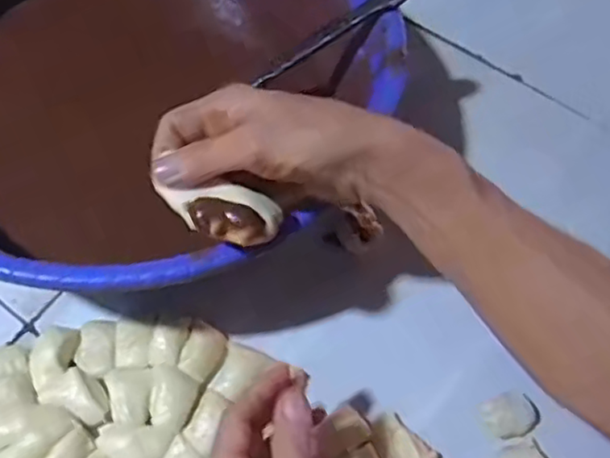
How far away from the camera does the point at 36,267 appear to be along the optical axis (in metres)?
0.382

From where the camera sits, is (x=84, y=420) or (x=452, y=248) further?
(x=84, y=420)

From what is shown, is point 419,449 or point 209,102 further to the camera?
point 419,449

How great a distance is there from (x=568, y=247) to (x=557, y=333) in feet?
0.148

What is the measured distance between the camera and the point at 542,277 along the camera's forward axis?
342 mm

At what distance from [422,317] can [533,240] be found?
20.9 centimetres

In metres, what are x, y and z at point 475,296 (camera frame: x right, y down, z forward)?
(0.094, 0.038, 0.368)

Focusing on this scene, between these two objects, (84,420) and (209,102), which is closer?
(209,102)

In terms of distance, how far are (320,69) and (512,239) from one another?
0.339m

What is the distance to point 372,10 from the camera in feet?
1.640

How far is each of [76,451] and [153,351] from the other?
0.090 m

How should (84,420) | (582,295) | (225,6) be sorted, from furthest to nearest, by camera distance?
(225,6) → (84,420) → (582,295)

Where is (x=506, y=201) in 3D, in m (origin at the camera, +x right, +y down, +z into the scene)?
(0.106, -0.014, 0.348)

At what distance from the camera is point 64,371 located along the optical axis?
480 mm

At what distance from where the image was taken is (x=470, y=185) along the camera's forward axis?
0.346 meters

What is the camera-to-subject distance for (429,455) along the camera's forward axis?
1.591 ft

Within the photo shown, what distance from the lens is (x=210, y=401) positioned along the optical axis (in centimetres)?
47.8

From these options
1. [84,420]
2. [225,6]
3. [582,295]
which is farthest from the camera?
[225,6]

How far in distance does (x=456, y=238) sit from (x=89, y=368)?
296 mm

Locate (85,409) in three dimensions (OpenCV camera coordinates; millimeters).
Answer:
(-165, 135, 470)

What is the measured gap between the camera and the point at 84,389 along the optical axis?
1.561 ft

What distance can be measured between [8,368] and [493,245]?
14.39 inches

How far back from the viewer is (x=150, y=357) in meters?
0.486
